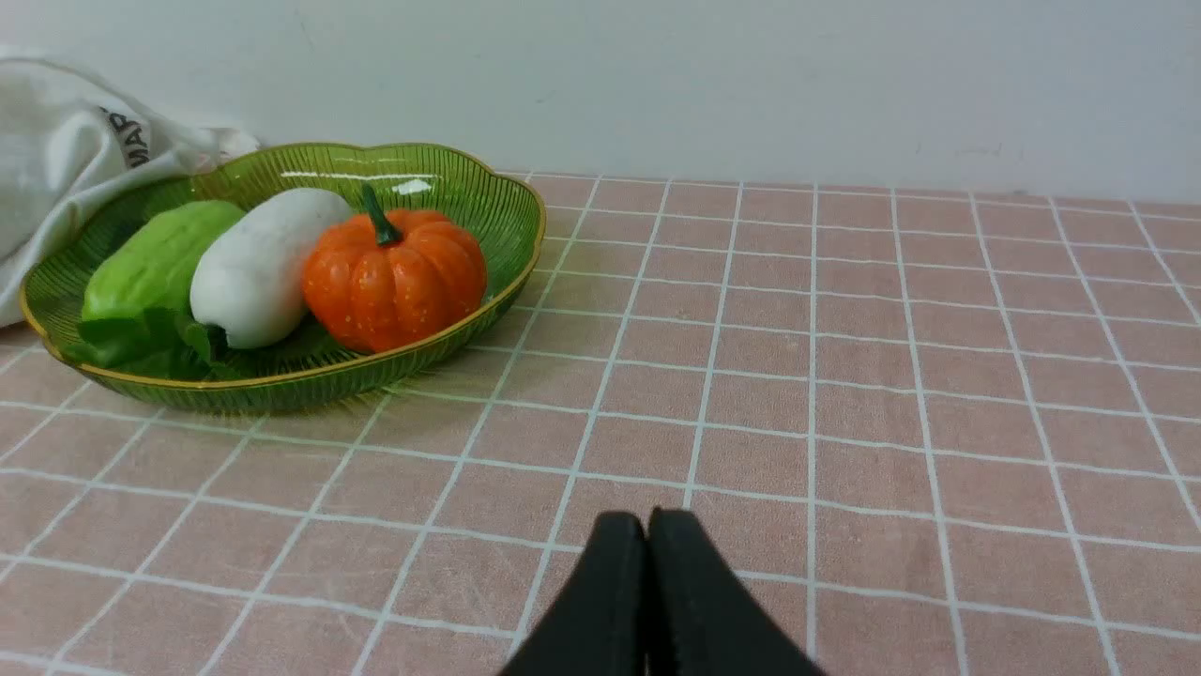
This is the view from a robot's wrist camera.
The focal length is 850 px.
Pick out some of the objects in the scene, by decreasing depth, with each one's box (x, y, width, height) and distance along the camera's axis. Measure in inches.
- green glass bowl: [21, 144, 525, 269]; 18.9 in
- white cloth: [0, 46, 258, 281]; 18.0 in
- green vegetable: [81, 200, 164, 122]; 16.0 in
- white vegetable: [190, 188, 163, 160]; 15.5 in
- green leaf: [64, 308, 148, 72]; 15.3 in
- orange pumpkin: [303, 185, 185, 167]; 15.0 in

